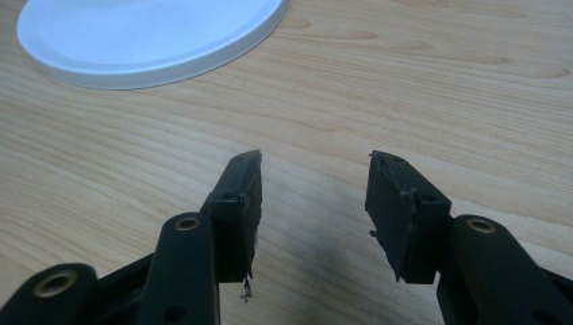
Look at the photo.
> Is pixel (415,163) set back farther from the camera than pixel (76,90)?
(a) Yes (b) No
(b)
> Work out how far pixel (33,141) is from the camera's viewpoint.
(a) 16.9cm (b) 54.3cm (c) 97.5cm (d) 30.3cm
(a)
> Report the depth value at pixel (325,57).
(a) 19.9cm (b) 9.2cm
(a)
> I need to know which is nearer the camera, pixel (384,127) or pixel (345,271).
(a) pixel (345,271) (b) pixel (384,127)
(a)
